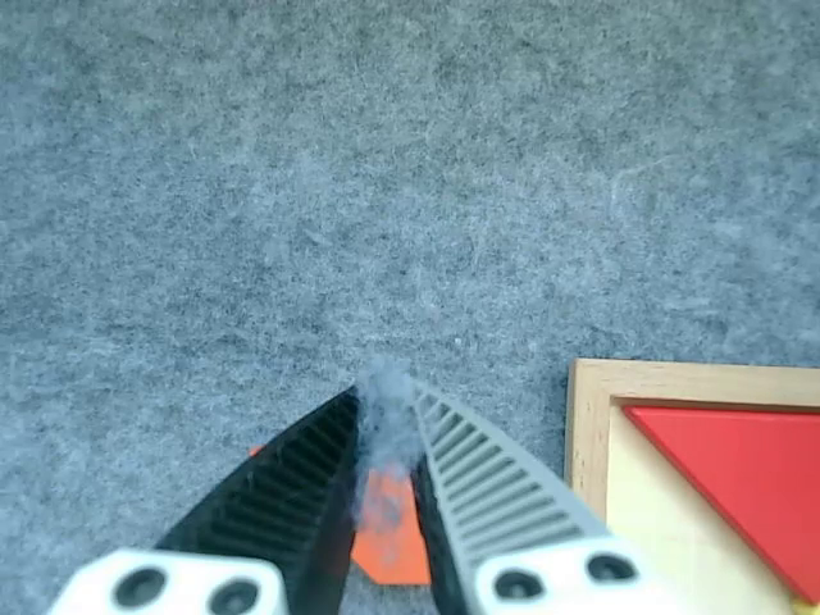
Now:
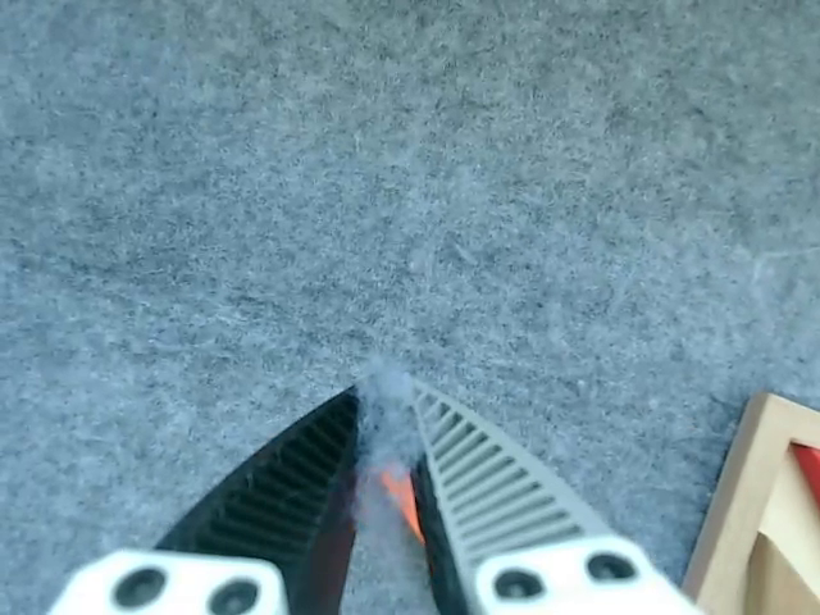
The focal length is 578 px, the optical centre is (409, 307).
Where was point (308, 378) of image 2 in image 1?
[187, 393]
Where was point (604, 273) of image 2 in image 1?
[460, 227]
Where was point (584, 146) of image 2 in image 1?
[418, 104]
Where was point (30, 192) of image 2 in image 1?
out of view
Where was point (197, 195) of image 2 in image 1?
[43, 235]
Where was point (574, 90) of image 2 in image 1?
[397, 50]
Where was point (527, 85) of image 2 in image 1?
[348, 55]
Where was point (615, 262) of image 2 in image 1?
[470, 213]
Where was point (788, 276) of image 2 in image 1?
[648, 189]
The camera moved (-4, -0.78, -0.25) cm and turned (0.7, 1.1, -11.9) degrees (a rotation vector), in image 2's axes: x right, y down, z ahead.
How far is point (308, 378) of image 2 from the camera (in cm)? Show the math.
In image 1: (187, 393)
Lens distortion: small
With the camera's turn undone = (187, 393) rotated by (-0.7, -1.1, 11.9) degrees = (160, 352)
Disparity in x = 160 - 308 = -148 px
Pixels from centre = 160 - 409 = -249 px
Depth = (focal length · move right - pixels from centre · move ahead) / disparity = (578 · (-4) - (-249) · (-0.25)) / (-148) = (-2312 - 62.25) / (-148) = -2374.25 / (-148) = 16.0 cm
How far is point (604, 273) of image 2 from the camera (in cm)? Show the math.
In image 1: (460, 227)
Lens distortion: small
With the camera's turn undone = (460, 227) rotated by (-0.7, -1.1, 11.9) degrees = (463, 245)
Disparity in x = 463 - 604 = -141 px
Pixels from centre = 463 - 409 = 54 px
Depth = (focal length · move right - pixels from centre · move ahead) / disparity = (578 · (-4) - 54 · (-0.25)) / (-141) = (-2312 - (-13.5)) / (-141) = -2298.5 / (-141) = 16.3 cm
